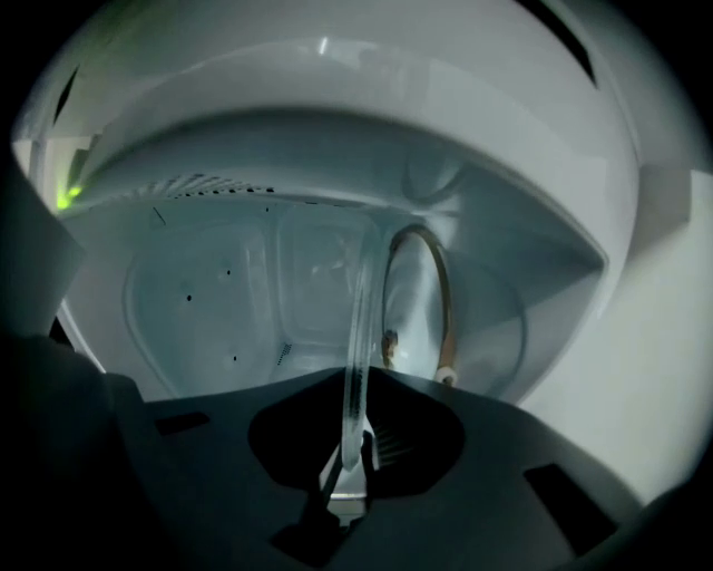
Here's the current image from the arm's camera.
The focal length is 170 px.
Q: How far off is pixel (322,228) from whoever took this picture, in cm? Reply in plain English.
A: Somewhere near 23.6 cm.
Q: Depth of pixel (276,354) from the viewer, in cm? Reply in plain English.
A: That's 28.3 cm.
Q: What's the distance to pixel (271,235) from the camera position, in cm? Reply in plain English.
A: Looks like 22.3 cm.
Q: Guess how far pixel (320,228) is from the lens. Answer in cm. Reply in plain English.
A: The camera is 23.6 cm from pixel (320,228).
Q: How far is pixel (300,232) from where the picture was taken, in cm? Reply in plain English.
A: 23.7 cm.
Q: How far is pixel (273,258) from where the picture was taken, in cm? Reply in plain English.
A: That's 24.0 cm.
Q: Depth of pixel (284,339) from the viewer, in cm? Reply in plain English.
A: Approximately 30.6 cm.
